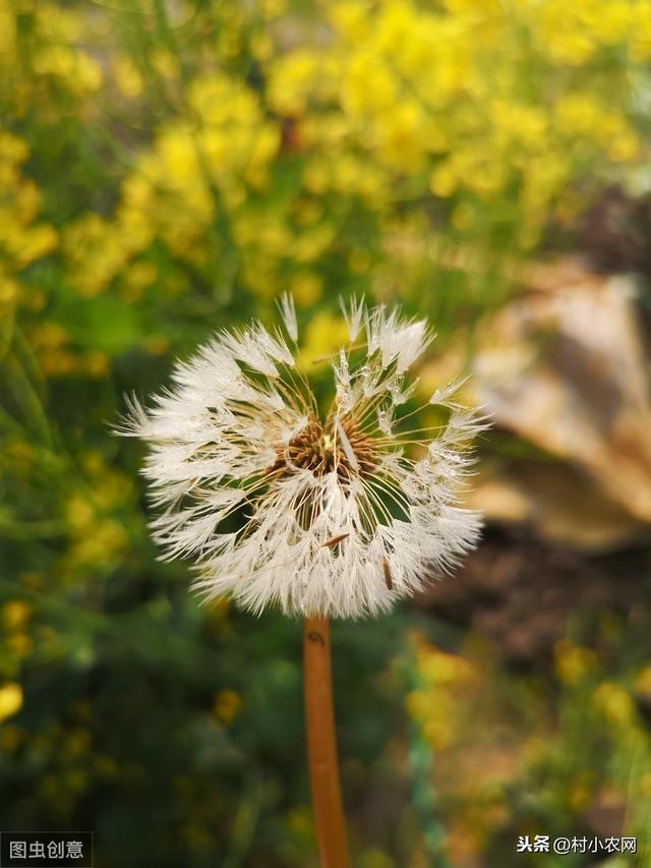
<question>Could you work out the distance between the dandelion seed at (308, 470) and the surface at (257, 407)?</question>
<answer>1.3 centimetres</answer>
<question>Depth estimate for the dandelion seed, please.</question>
<answer>14.9 centimetres</answer>
<question>distance from camera to the surface at (392, 395)?</question>
<answer>15.5 centimetres</answer>
<question>Has the surface at (225, 458) got more than 10 centimetres of space between it and the camera?</question>
<answer>yes</answer>
<question>Determine the distance from the surface at (392, 395) to the surface at (246, 483).</question>
<answer>2.1 centimetres</answer>
<question>what is distance of the surface at (246, 483) to the camera</question>
<answer>15.5 centimetres</answer>
